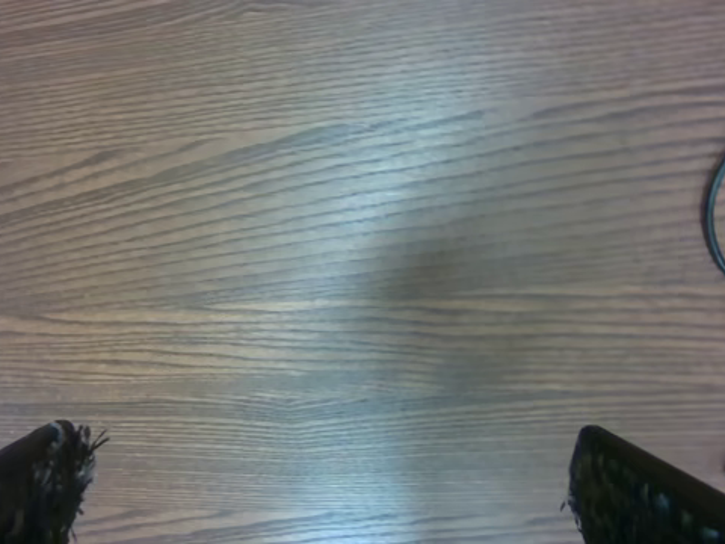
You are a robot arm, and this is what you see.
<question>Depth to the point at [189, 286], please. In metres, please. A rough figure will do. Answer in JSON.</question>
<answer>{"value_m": 0.36}</answer>
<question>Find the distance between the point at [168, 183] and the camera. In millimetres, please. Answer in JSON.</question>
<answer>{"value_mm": 347}</answer>
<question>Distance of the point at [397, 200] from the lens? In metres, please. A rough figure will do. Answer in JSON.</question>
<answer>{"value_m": 0.33}</answer>
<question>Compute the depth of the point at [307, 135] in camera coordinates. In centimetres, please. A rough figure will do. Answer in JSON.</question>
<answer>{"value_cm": 33}</answer>
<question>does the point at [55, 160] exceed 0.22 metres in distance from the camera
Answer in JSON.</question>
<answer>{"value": true}</answer>
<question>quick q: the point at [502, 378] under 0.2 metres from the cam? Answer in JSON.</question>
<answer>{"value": false}</answer>
